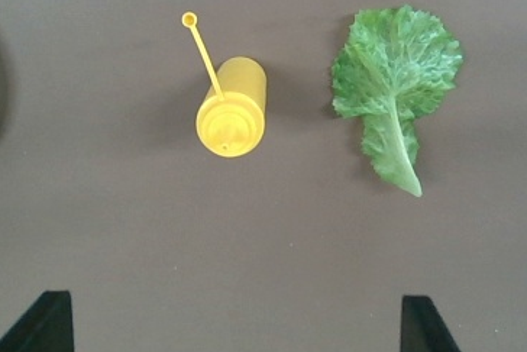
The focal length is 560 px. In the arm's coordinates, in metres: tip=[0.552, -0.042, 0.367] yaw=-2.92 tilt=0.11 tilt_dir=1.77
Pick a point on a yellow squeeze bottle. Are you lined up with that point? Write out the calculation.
Yellow squeeze bottle: pixel (230, 106)
Where the gripper would land: (259, 118)
Error right in the image ≈ -0.019 m
Error up in the image ≈ 0.009 m
Image right, in the arm's axes = (cos(yaw), sin(yaw)) = (cos(-2.92), sin(-2.92)) = (-0.976, -0.220)
Image up, in the arm's axes = (-sin(yaw), cos(yaw)) = (0.220, -0.976)
Move = error right × image right + error up × image up = -0.019 × (-0.976, -0.220) + 0.009 × (0.220, -0.976) = (0.021, -0.005) m
Target = tip + move = (0.552, -0.042) + (0.021, -0.005) = (0.573, -0.047) m
Distance to move = √(0.021² + (-0.005)²) = 0.022 m
Lined up (within 0.02 m)? 0.022 ≥ 0.02, so no
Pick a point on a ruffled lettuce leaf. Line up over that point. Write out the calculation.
Ruffled lettuce leaf: pixel (395, 87)
Where the gripper would land: (259, 118)
Error right in the image ≈ 0.119 m
Error up in the image ≈ -0.004 m
Image right, in the arm's axes = (cos(yaw), sin(yaw)) = (cos(-2.92), sin(-2.92)) = (-0.976, -0.220)
Image up, in the arm's axes = (-sin(yaw), cos(yaw)) = (0.220, -0.976)
Move = error right × image right + error up × image up = 0.119 × (-0.976, -0.220) + (-0.004) × (0.220, -0.976) = (-0.117, -0.022) m
Target = tip + move = (0.552, -0.042) + (-0.117, -0.022) = (0.435, -0.064) m
Distance to move = √((-0.117)² + (-0.022)²) = 0.119 m
Lined up before moving (within 0.02 m)? 0.119 ≥ 0.02, so no
